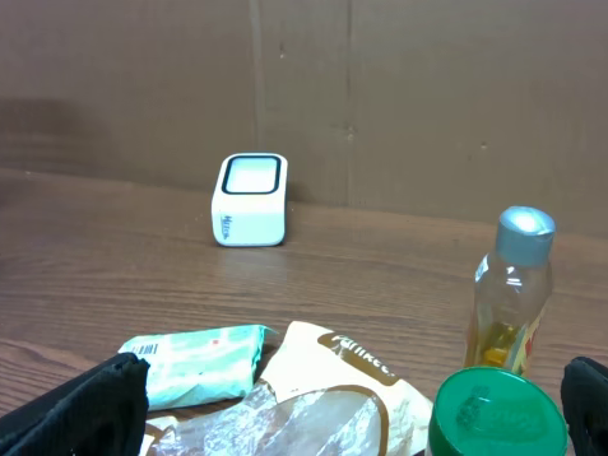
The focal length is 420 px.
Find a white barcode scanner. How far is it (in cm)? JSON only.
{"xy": [247, 208], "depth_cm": 50.5}
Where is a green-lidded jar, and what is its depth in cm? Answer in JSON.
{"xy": [497, 417], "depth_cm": 20.6}
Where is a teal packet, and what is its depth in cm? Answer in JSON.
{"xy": [203, 361], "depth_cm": 31.2}
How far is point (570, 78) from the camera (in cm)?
50.2
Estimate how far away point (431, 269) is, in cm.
48.7
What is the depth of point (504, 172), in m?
0.568
